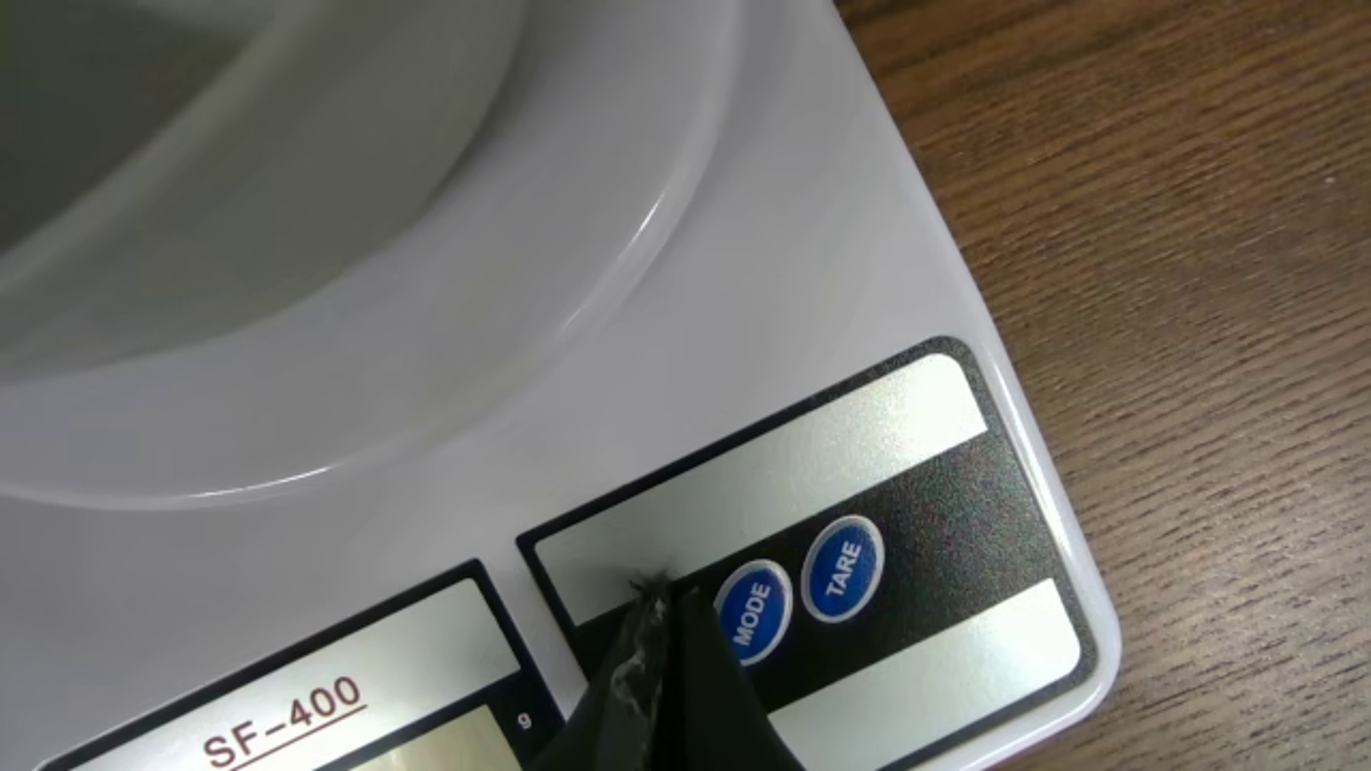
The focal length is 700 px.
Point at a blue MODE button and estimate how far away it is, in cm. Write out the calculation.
Location: (755, 600)
Opposite edges: (738, 568), (776, 645)
Size in the image = √((776 − 738)² + (645 − 568)²) = 86 px
Real size ≈ 1.3 cm
Distance from the camera = focal length × real size ÷ size in the image = 700 × 1.3 ÷ 86 = 10.6 cm
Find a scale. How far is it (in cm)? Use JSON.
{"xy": [759, 437], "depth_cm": 9.7}
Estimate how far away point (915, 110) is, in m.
0.121
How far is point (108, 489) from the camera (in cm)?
8.2
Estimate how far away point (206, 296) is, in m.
0.080
